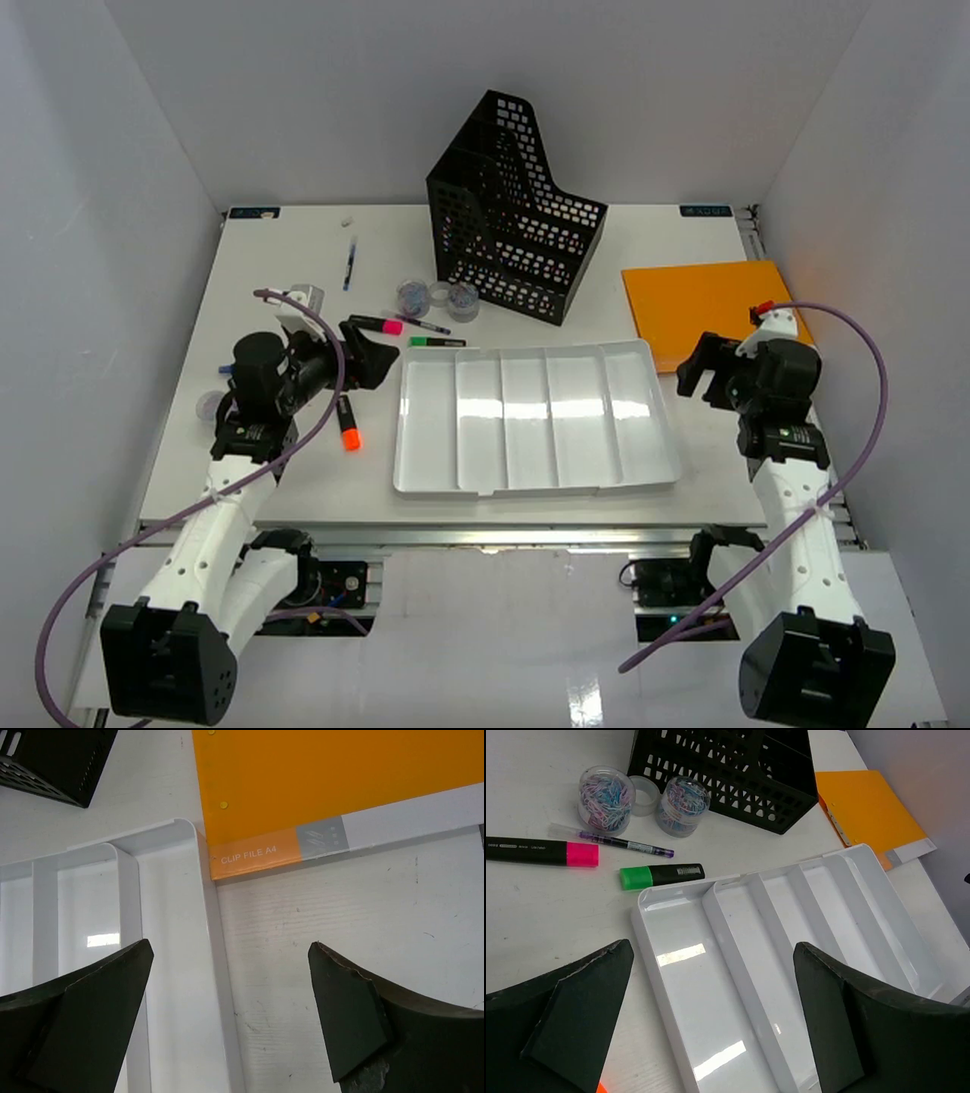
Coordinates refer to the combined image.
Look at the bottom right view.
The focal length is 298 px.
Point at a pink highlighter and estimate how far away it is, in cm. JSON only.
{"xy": [539, 851], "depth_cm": 30.0}
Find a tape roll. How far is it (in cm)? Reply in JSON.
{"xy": [642, 794], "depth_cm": 39.8}
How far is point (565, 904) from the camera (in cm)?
30.7
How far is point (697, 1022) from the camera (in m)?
0.323
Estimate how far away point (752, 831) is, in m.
0.471
